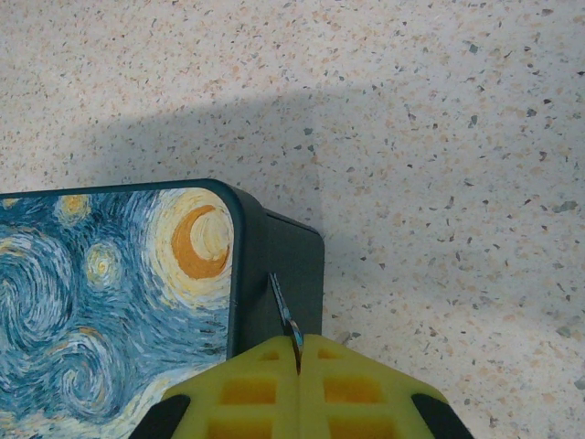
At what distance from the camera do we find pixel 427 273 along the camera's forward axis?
0.143 metres

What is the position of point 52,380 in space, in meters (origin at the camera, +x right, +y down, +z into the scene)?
(-0.075, 0.049, 0.110)

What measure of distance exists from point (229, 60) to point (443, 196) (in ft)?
0.446

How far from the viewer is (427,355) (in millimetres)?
139

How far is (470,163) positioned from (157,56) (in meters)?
0.192

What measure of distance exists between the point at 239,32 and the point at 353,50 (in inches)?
2.77

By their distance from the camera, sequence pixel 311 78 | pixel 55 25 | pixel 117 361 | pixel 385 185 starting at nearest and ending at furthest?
1. pixel 117 361
2. pixel 385 185
3. pixel 311 78
4. pixel 55 25

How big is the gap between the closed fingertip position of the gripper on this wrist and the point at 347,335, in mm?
64

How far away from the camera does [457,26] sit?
0.153 m

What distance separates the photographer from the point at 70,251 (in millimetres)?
116

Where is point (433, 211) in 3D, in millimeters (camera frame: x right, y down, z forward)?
(57, -5, 146)

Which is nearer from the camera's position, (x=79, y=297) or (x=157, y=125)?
(x=79, y=297)

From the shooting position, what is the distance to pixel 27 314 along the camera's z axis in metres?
0.119

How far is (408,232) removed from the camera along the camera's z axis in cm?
14.9

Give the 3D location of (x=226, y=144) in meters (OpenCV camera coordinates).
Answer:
(-0.036, -0.042, 0.191)

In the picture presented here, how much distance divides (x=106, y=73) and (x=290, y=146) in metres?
0.152

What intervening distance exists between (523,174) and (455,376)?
0.266 ft

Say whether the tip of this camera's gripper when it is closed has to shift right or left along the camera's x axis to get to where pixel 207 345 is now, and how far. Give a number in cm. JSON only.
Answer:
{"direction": "left", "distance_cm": 2.3}

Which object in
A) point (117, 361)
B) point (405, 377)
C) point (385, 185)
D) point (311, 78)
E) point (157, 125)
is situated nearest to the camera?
point (405, 377)

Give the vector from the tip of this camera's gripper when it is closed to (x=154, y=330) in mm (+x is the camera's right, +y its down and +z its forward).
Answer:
(-40, -5, 5)

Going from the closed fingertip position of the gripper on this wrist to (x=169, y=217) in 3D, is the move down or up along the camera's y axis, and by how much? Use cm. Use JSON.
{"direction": "up", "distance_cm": 3.6}

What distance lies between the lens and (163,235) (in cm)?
10.1

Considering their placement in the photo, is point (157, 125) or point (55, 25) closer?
point (157, 125)

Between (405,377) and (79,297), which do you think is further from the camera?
(79,297)

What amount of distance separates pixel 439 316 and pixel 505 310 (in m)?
0.023

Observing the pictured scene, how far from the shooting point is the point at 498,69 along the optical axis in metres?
0.144

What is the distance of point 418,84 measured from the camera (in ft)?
0.511
